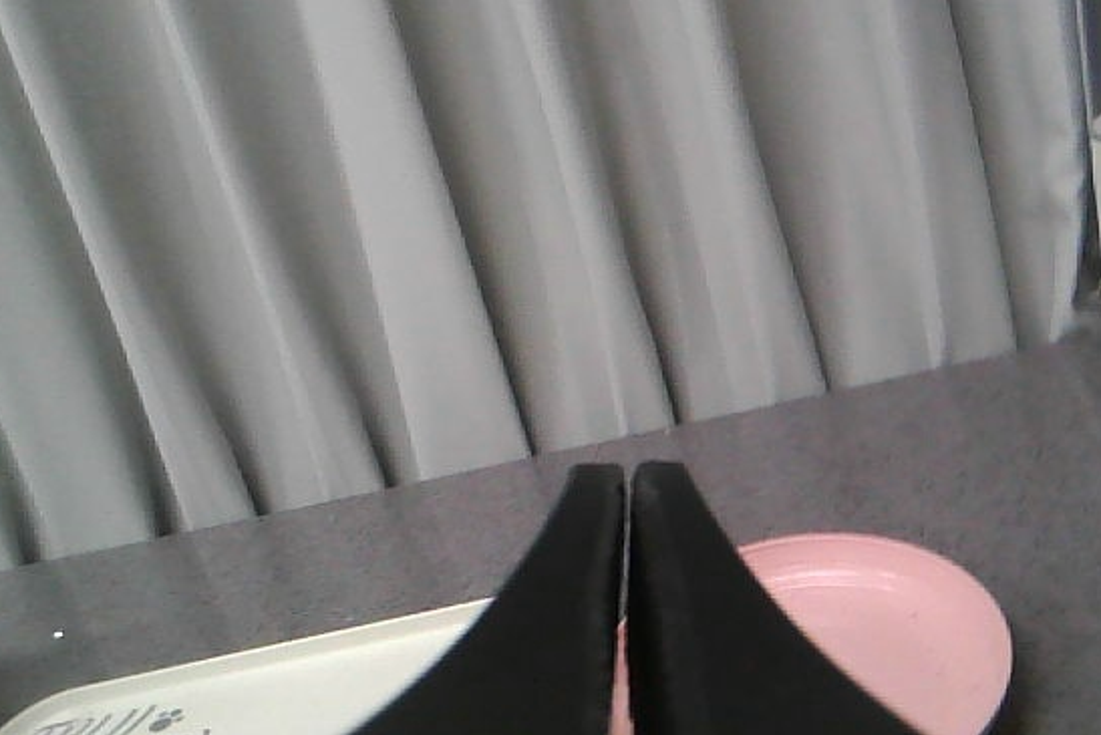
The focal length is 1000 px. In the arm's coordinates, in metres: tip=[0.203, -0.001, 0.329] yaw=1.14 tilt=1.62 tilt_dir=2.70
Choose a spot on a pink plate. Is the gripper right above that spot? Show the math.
Pink plate: pixel (900, 619)
Going straight down, the gripper lands: below the image
Gap right in the image ≈ 0.070 m
Gap up in the image ≈ 0.324 m
Image right, in the arm's axes = (cos(yaw), sin(yaw)) = (cos(1.14), sin(1.14)) = (0.418, 0.909)
Image up, in the arm's axes = (-sin(yaw), cos(yaw)) = (-0.909, 0.418)
Move = gap right × image right + gap up × image up = 0.070 × (0.418, 0.909) + 0.324 × (-0.909, 0.418) = (-0.265, 0.199) m
Target = tip + move = (0.203, -0.001) + (-0.265, 0.199) = (-0.062, 0.198) m
Distance to move = √((-0.265)² + 0.199²) = 0.331 m
Lined up (within 0.02 m)? 0.331 ≥ 0.02, so no
